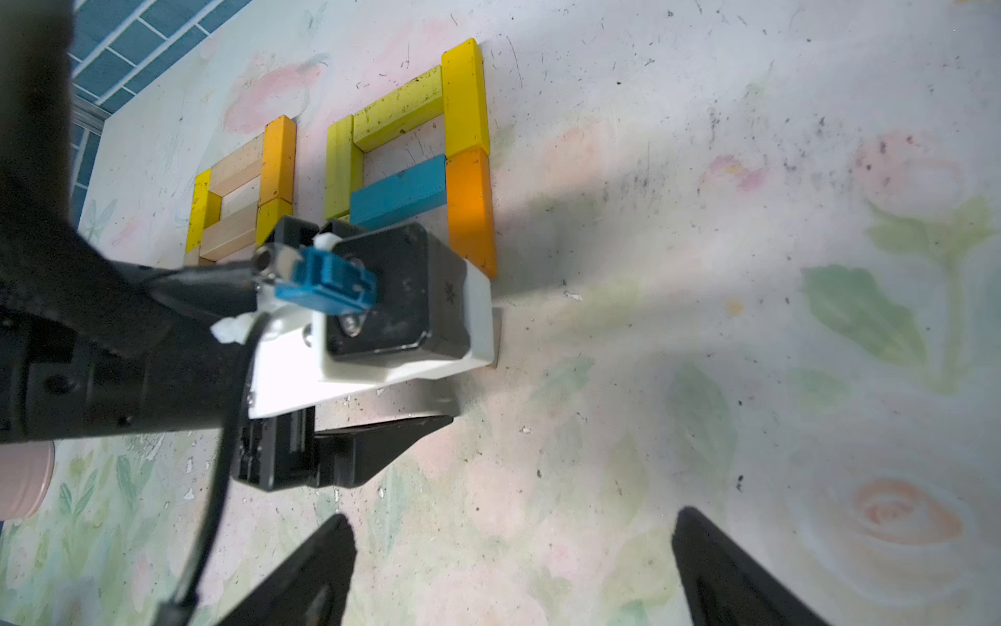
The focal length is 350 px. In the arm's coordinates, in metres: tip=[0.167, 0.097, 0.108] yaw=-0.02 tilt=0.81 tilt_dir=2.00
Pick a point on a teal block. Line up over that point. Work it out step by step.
Teal block: pixel (404, 194)
Where the gripper would land: (588, 474)
Gap right in the image ≈ -0.124 m
Gap up in the image ≈ 0.179 m
Image right, in the arm's axes = (cos(yaw), sin(yaw)) = (cos(-0.02), sin(-0.02)) = (1.000, -0.020)
Image up, in the arm's axes = (-sin(yaw), cos(yaw)) = (0.020, 1.000)
Move = gap right * image right + gap up * image up = -0.124 * (1.000, -0.020) + 0.179 * (0.020, 1.000) = (-0.120, 0.181) m
New position = tip + move = (0.167, 0.097) + (-0.120, 0.181) = (0.047, 0.278) m
Length of the move = sqrt((-0.120)^2 + 0.181^2) = 0.217 m
Lined up before moving (within 0.02 m)? 0.217 >= 0.02, so no
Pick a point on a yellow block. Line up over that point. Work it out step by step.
Yellow block: pixel (412, 105)
Where the gripper would land: (588, 474)
Gap right in the image ≈ -0.122 m
Gap up in the image ≈ 0.253 m
Image right, in the arm's axes = (cos(yaw), sin(yaw)) = (cos(-0.02), sin(-0.02)) = (1.000, -0.020)
Image up, in the arm's axes = (-sin(yaw), cos(yaw)) = (0.020, 1.000)
Move = gap right * image right + gap up * image up = -0.122 * (1.000, -0.020) + 0.253 * (0.020, 1.000) = (-0.117, 0.255) m
New position = tip + move = (0.167, 0.097) + (-0.117, 0.255) = (0.050, 0.352) m
Length of the move = sqrt((-0.117)^2 + 0.255^2) = 0.281 m
Lined up before moving (within 0.02 m)? 0.281 >= 0.02, so no
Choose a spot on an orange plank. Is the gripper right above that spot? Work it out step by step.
Orange plank: pixel (467, 168)
Where the gripper would land: (588, 474)
Gap right in the image ≈ -0.070 m
Gap up in the image ≈ 0.184 m
Image right, in the arm's axes = (cos(yaw), sin(yaw)) = (cos(-0.02), sin(-0.02)) = (1.000, -0.020)
Image up, in the arm's axes = (-sin(yaw), cos(yaw)) = (0.020, 1.000)
Move = gap right * image right + gap up * image up = -0.070 * (1.000, -0.020) + 0.184 * (0.020, 1.000) = (-0.066, 0.185) m
New position = tip + move = (0.167, 0.097) + (-0.066, 0.185) = (0.101, 0.282) m
Length of the move = sqrt((-0.066)^2 + 0.185^2) = 0.196 m
Lined up (within 0.02 m)? 0.196 >= 0.02, so no
